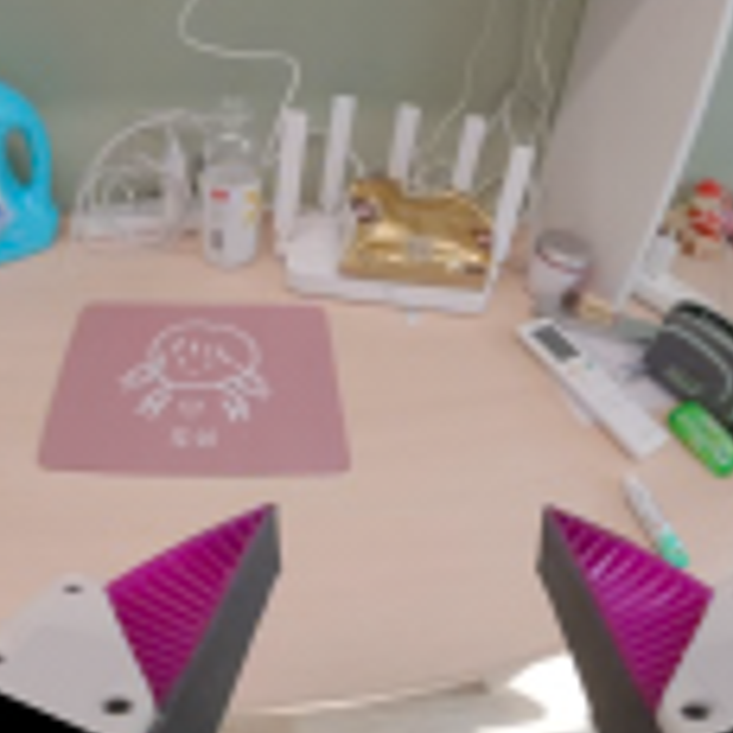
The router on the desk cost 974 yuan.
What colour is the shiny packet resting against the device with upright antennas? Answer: Gold
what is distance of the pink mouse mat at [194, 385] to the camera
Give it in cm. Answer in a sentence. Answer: The distance between the lens and the pink mouse mat at [194, 385] is 48.0 cm.
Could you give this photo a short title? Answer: Gripper over a cluttered desk
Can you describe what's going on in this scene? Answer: A two-fingered gripper reaches over a pale wooden surface with various everyday items on it. A flat mat with a white cartoon drawing lies on the left, while a router, bottles and loose cables stand along the back. On the right are a remote control, a dark pouch and a few other small things.
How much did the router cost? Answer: The router cost 974 yuan.
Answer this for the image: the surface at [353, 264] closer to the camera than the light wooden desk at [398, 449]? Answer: No.
